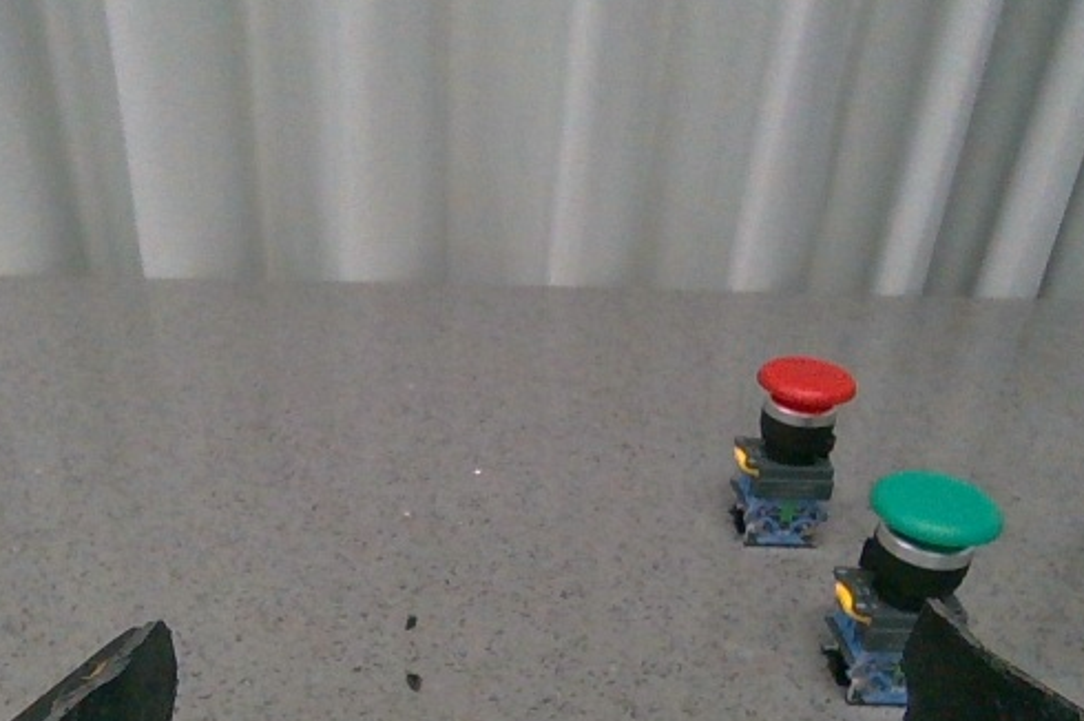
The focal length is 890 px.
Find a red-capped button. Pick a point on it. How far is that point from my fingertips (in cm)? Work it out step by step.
Where the fingertips would meet: pixel (521, 643), depth ≈ 10.2 cm
Red-capped button: pixel (806, 383), depth ≈ 35.3 cm
Forward = object depth − fingertip depth = 35.3 − 10.2 = 25.1 cm
Right of the fingertips ≈ 13.7 cm
Down from the fingertips ≈ -5.1 cm
Straight-line distance = √(forward² + right² + down²) = √(25.1² + 13.7² + (-5.1)²) = 29.0 cm
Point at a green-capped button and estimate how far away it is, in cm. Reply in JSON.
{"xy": [934, 509], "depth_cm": 27.3}
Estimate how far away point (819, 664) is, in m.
0.318
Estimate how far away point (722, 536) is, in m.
0.390
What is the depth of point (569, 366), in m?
0.558
